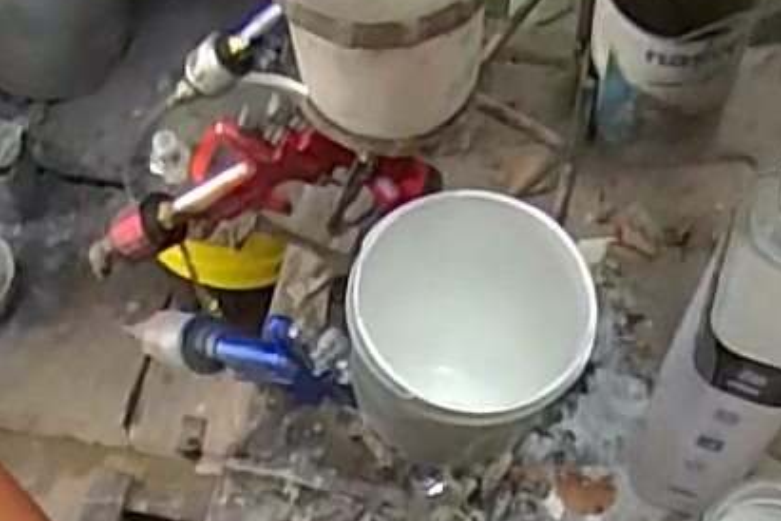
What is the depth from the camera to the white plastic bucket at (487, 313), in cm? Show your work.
Opposite edges: (470, 190), (470, 467)
Actual span parallel to the image plane ≈ 12.0 cm
Span in the image = 467 - 190 = 277 px
Focal length ≈ 1130 px
Distance from the camera = focal length × actual span / span in the image = 1130 × 12.0 / 277 = 49.0 cm
